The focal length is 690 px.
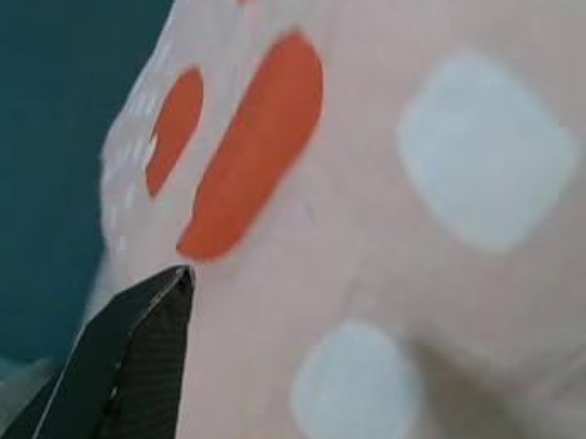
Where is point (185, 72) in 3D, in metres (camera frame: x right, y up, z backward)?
(-0.042, 0.057, -0.272)

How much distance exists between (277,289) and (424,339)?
43 millimetres

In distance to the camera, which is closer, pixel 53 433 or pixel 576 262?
pixel 53 433

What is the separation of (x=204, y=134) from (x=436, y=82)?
10.6 cm

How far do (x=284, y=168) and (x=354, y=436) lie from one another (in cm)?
6.9

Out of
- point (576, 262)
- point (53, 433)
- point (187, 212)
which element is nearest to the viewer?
point (53, 433)

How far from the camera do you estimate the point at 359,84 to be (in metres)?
0.16

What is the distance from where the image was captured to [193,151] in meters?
0.24

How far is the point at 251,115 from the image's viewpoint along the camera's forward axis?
0.661 ft

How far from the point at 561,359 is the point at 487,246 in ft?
0.09

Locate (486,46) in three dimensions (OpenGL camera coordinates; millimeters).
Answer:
(39, 35, -136)

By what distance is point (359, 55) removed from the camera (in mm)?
163

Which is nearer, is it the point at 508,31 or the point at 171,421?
the point at 171,421

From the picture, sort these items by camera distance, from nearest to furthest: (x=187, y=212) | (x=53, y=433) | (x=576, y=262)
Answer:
1. (x=53, y=433)
2. (x=576, y=262)
3. (x=187, y=212)

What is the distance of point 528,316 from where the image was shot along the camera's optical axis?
0.14m

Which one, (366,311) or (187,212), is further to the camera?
(187,212)

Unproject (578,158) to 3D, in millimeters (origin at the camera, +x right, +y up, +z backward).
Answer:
(54, 12, -127)

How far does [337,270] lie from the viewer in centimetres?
16.3

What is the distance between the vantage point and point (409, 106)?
5.87 inches

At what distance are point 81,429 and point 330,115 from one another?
111 millimetres

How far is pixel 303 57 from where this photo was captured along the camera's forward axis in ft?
0.60

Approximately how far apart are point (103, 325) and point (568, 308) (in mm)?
90

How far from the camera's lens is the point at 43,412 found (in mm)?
77
